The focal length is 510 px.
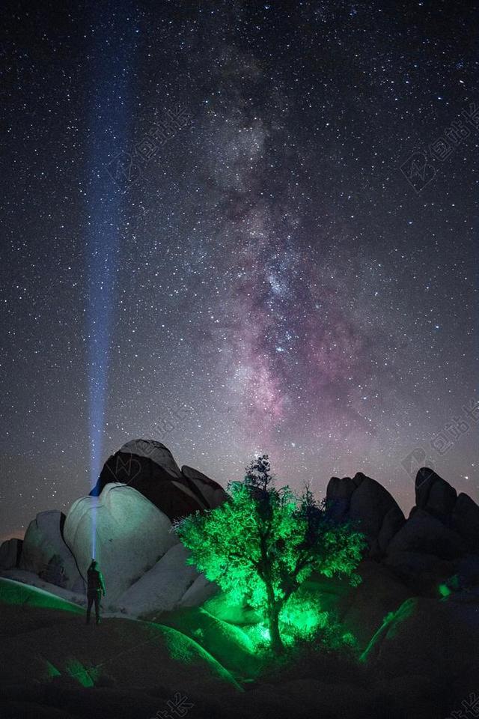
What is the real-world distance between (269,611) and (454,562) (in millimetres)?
20525

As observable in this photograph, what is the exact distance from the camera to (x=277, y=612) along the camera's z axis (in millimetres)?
24469

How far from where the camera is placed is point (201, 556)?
83.6ft

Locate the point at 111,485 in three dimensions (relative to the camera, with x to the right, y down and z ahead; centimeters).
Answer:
(-1024, 1012, 4069)

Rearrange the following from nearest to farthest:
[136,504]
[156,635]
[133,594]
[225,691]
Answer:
[225,691] → [156,635] → [133,594] → [136,504]

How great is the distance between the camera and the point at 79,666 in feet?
52.5

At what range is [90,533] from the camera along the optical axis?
37.4 m

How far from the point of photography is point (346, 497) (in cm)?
5544

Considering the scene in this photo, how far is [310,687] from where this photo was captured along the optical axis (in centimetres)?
1680

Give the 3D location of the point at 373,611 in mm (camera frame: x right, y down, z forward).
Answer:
(7266, 13697, 27578)

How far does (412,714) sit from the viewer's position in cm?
1532

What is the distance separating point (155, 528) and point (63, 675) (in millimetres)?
22996

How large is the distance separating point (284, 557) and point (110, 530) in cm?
1681

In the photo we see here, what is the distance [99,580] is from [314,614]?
477 inches

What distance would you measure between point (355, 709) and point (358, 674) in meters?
3.92

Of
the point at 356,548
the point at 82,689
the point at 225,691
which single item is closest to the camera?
the point at 82,689

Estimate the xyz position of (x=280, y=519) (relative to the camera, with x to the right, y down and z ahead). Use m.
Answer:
(2.08, 8.14, 25.84)

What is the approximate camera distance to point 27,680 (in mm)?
14508

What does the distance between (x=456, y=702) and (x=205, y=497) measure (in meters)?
35.9

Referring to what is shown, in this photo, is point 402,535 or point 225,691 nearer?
point 225,691

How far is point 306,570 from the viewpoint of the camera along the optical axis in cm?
2570

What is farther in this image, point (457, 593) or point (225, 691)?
point (457, 593)

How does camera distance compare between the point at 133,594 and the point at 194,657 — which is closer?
the point at 194,657
